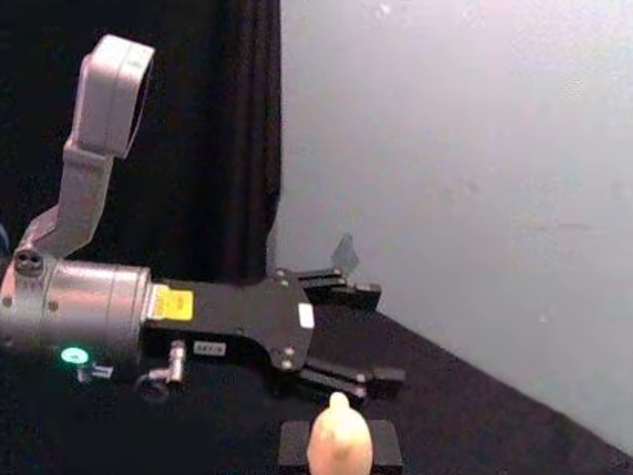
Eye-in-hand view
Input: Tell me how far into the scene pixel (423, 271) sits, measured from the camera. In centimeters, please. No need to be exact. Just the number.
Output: 70
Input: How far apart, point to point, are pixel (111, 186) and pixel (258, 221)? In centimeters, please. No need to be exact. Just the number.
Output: 24
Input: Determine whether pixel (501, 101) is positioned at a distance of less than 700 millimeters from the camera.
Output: yes
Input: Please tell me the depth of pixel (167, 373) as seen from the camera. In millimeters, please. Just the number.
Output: 317
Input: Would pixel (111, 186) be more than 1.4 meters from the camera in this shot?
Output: no
